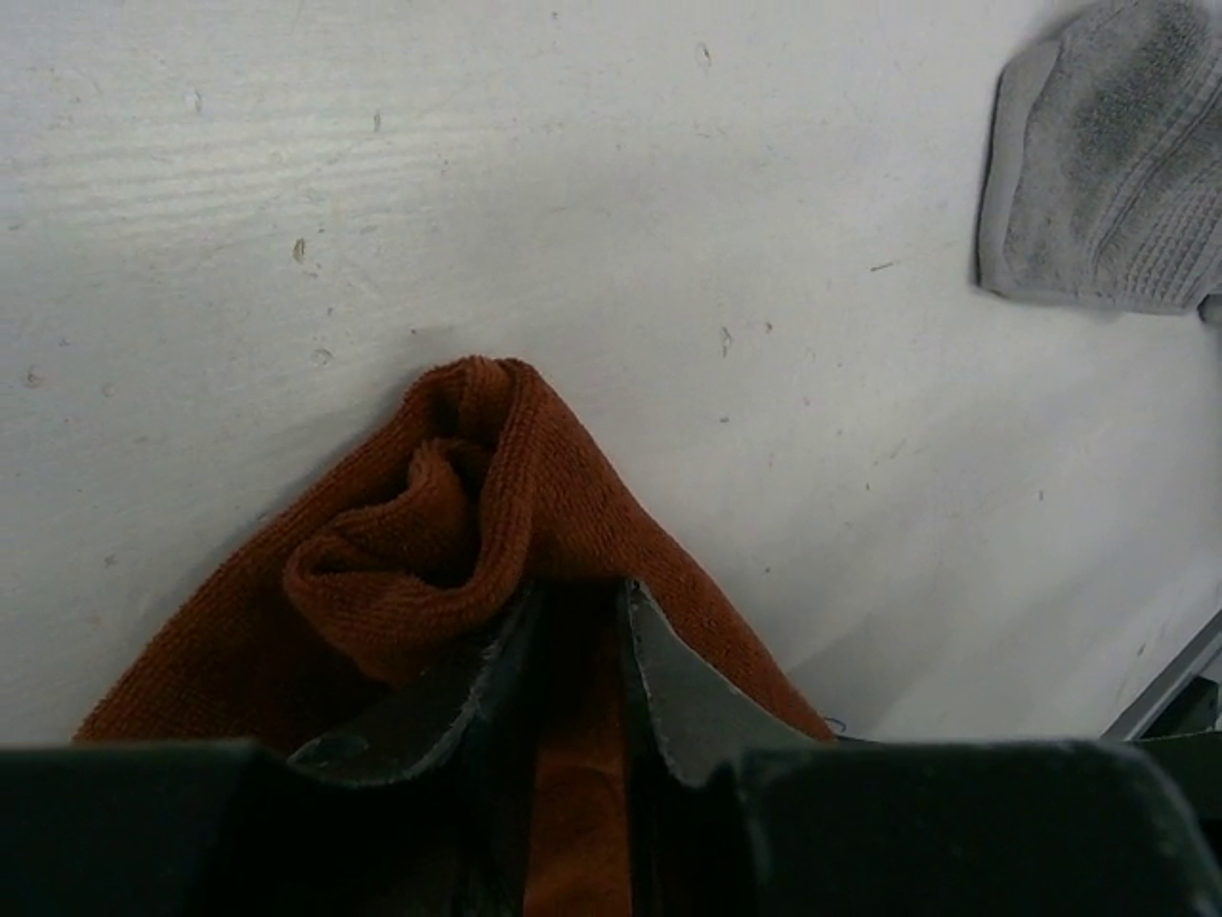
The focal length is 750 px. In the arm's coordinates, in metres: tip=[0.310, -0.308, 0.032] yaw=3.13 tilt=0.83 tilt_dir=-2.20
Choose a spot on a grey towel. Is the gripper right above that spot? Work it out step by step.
Grey towel: at (1100, 214)
Spot straight below the gripper: (582, 587)
Gap right in the image ≈ 0.221 m
Gap up in the image ≈ 0.091 m
Image right, in the arm's axes = (cos(yaw), sin(yaw)) = (cos(3.13), sin(3.13)) = (-1.000, 0.012)
Image up, in the arm's axes = (-sin(yaw), cos(yaw)) = (-0.012, -1.000)
Move = gap right * image right + gap up * image up = 0.221 * (-1.000, 0.012) + 0.091 * (-0.012, -1.000) = (-0.222, -0.088) m
Goal = tip + move = (0.310, -0.308) + (-0.222, -0.088) = (0.088, -0.396) m
Distance to move = sqrt((-0.222)^2 + (-0.088)^2) = 0.239 m
Lined up (within 0.02 m)? 0.239 >= 0.02, so no
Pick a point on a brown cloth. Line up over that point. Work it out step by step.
Brown cloth: at (482, 495)
Spot straight below the gripper: (582, 587)
Gap right in the image ≈ -0.021 m
Gap up in the image ≈ 0.023 m
Image right, in the arm's axes = (cos(yaw), sin(yaw)) = (cos(3.13), sin(3.13)) = (-1.000, 0.012)
Image up, in the arm's axes = (-sin(yaw), cos(yaw)) = (-0.012, -1.000)
Move = gap right * image right + gap up * image up = -0.021 * (-1.000, 0.012) + 0.023 * (-0.012, -1.000) = (0.021, -0.023) m
Goal = tip + move = (0.310, -0.308) + (0.021, -0.023) = (0.331, -0.331) m
Distance to move = sqrt(0.021^2 + (-0.023)^2) = 0.031 m
Lined up before moving (within 0.02 m)? 0.031 >= 0.02, so no
